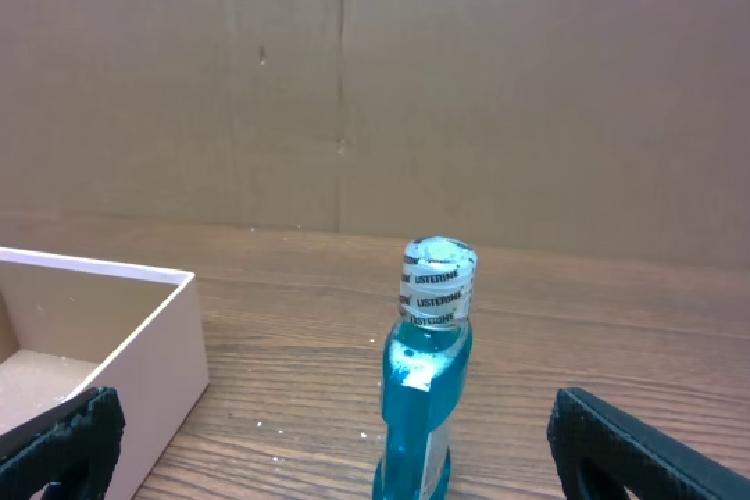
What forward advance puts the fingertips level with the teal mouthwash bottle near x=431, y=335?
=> Something like 8.9 centimetres.
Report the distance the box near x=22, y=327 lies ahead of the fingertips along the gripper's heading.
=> About 24.9 centimetres along the axis.
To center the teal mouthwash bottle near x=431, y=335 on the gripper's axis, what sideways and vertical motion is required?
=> Shift 4.3 centimetres right and 4.3 centimetres down.
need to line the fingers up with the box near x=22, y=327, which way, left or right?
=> Left, I think.
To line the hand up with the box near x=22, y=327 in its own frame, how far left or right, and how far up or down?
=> It's 26.6 centimetres left and 15.1 centimetres down.
